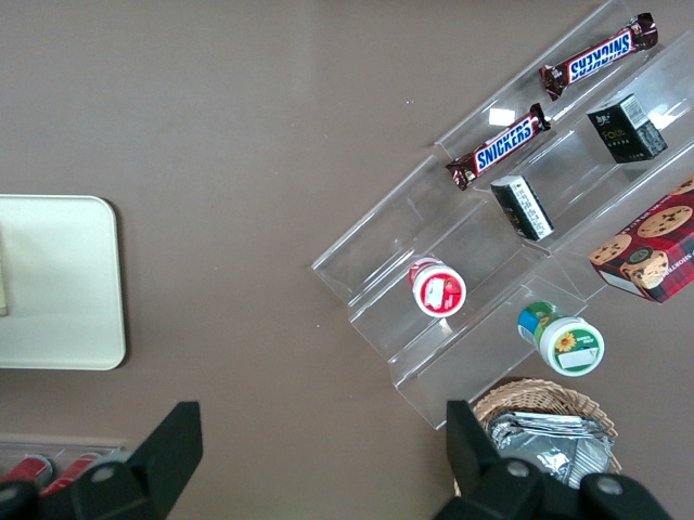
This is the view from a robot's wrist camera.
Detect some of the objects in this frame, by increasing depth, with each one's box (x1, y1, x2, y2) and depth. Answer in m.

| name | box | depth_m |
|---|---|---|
| white jar green label | [518, 302, 604, 376] | 0.374 |
| white jar red label | [409, 257, 466, 317] | 0.406 |
| chocolate bar | [446, 103, 551, 191] | 0.512 |
| wicker basket | [474, 379, 622, 473] | 0.623 |

